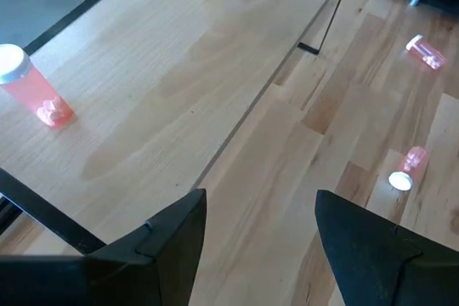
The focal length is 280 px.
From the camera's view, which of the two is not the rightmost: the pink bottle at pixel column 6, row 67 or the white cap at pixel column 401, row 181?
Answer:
The pink bottle.
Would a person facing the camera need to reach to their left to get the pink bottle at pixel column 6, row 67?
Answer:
No.
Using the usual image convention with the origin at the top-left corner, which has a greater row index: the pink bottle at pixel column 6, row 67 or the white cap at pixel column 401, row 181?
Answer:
The white cap.
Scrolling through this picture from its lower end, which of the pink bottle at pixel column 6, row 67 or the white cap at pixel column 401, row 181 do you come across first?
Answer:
The white cap.
